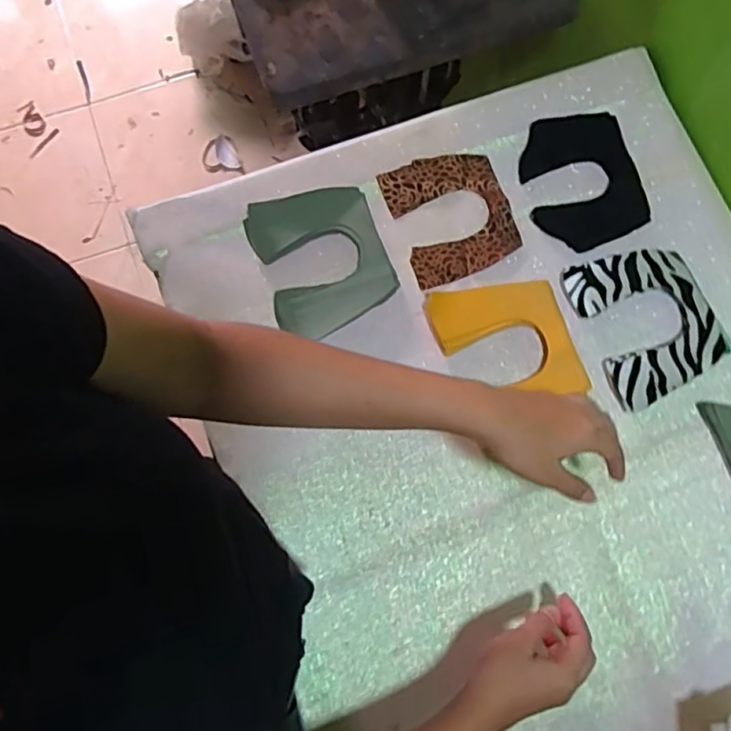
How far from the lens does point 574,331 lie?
0.640 meters

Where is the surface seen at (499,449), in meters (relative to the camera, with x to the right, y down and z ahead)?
(0.094, 0.059, 0.432)

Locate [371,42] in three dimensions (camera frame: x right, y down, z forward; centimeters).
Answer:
(0.7, -37.9, 72.6)

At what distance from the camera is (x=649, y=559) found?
590 millimetres

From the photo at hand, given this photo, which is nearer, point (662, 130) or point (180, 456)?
point (180, 456)

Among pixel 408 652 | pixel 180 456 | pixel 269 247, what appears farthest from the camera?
pixel 269 247

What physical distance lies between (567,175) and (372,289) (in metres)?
0.255

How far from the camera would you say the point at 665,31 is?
0.699 m

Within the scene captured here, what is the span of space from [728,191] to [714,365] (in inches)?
7.99

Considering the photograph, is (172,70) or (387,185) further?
(172,70)

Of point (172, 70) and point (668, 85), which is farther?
point (172, 70)

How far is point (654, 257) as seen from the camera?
643mm

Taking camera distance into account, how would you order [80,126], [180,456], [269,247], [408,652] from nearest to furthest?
[180,456] < [408,652] < [269,247] < [80,126]

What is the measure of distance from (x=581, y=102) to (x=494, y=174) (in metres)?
0.132

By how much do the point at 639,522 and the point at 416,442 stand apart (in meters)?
0.227

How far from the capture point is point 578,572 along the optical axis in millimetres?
586

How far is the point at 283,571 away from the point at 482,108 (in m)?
0.533

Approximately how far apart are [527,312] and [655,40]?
38.1 cm

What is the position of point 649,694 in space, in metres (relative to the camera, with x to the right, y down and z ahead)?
(0.259, 0.300, 0.562)

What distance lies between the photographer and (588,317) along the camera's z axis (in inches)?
25.08

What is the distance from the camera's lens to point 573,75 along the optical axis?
709 mm

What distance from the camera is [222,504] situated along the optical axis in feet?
1.627

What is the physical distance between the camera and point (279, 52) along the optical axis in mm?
721
